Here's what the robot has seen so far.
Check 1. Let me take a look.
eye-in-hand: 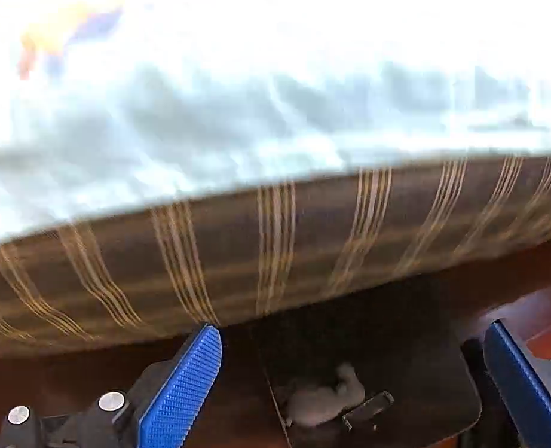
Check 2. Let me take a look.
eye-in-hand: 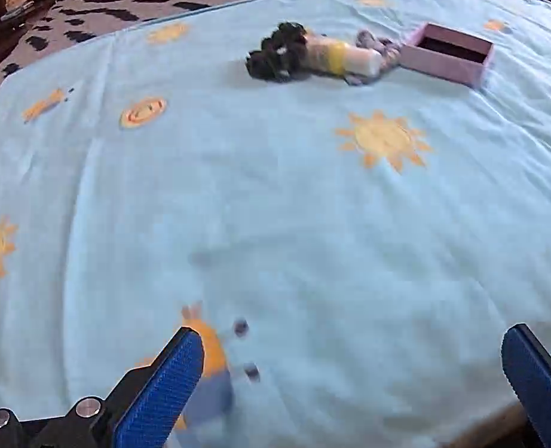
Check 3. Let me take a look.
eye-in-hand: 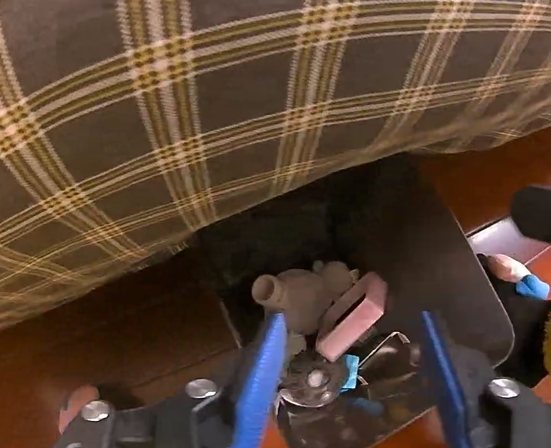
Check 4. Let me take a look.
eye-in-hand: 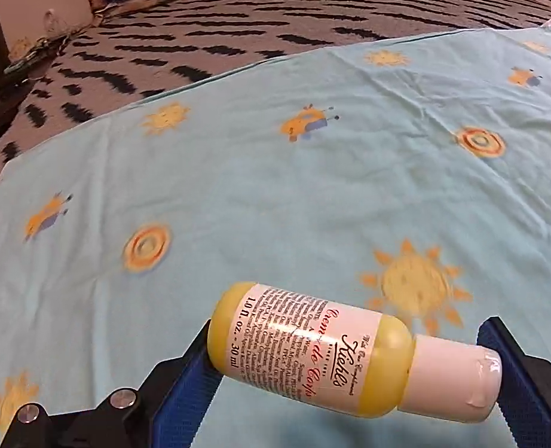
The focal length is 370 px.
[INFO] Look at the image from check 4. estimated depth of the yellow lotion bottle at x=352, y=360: 8.5 centimeters
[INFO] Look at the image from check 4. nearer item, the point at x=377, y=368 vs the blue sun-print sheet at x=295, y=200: the point at x=377, y=368
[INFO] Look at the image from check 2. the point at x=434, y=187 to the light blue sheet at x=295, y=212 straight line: 8.0 centimeters
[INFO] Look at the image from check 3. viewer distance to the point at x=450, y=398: 7.3 centimeters
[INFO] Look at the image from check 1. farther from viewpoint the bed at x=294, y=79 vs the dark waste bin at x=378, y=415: the dark waste bin
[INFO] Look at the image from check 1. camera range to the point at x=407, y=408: 45.0 centimeters
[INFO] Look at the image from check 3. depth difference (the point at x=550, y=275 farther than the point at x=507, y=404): 41.7 centimeters
